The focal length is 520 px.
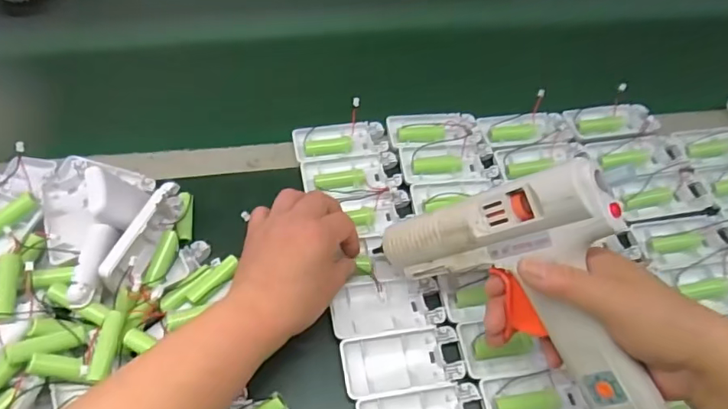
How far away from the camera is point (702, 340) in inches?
11.84

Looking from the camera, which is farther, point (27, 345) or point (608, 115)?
point (608, 115)

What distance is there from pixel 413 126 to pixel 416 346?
23.0cm

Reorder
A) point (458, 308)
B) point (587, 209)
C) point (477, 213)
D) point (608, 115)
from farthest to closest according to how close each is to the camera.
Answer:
1. point (608, 115)
2. point (458, 308)
3. point (477, 213)
4. point (587, 209)

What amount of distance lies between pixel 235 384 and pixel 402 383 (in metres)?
0.146

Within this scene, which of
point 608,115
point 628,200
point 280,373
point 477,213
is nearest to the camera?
point 477,213

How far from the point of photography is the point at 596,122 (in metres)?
0.586

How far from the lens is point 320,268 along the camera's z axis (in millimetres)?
380

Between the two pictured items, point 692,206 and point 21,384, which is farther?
point 692,206

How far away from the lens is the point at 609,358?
1.071 ft

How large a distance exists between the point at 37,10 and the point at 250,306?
1.963ft

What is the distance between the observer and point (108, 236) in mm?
387

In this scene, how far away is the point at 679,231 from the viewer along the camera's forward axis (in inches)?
20.20

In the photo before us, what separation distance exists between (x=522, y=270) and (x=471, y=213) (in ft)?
0.188

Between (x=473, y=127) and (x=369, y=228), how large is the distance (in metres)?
0.170

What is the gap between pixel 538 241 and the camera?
0.342 metres

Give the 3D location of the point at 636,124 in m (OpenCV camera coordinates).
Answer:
(0.296, -0.087, 0.586)

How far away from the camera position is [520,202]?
351mm

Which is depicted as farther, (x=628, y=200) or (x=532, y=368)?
(x=628, y=200)

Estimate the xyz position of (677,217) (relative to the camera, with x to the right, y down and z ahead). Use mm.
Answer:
(299, 12, 522)

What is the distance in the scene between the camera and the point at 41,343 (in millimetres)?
340

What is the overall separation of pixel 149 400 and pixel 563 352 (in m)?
0.256

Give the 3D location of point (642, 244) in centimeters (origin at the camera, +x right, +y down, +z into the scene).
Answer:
(25.4, 3.6, 49.8)
